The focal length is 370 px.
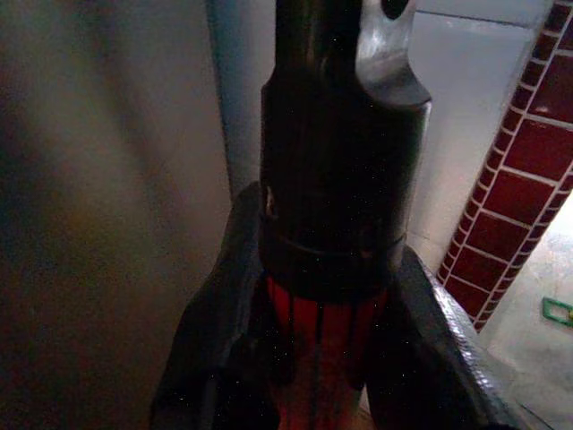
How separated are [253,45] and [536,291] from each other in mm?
949

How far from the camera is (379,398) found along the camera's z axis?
0.235 ft

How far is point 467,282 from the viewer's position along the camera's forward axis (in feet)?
1.354

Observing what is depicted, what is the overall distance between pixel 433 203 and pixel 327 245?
1.233 ft

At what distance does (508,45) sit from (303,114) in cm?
30.3

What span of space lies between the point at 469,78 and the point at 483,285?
0.737ft

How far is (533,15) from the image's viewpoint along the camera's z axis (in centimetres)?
26.9

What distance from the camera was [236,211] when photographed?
0.086 meters

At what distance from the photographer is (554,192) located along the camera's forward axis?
31.2 cm

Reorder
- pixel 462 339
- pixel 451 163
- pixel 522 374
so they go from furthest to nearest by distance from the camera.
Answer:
pixel 522 374 → pixel 451 163 → pixel 462 339

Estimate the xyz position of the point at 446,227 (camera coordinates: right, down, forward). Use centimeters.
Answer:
(17.4, 1.6, 40.2)

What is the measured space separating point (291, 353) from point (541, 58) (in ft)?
1.029

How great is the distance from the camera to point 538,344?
2.758ft

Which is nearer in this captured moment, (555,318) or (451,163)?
(451,163)

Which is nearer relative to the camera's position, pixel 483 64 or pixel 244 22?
pixel 483 64

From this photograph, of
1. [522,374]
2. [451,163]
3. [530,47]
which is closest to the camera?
[530,47]

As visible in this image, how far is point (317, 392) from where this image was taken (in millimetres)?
73

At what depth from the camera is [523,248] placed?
35.7 centimetres

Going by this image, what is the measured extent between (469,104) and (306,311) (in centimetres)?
32.8

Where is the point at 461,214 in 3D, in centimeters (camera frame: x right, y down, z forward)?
(18.1, 0.1, 38.1)

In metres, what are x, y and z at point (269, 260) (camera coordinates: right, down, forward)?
(-0.003, 0.008, 0.062)

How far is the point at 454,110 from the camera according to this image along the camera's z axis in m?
0.336
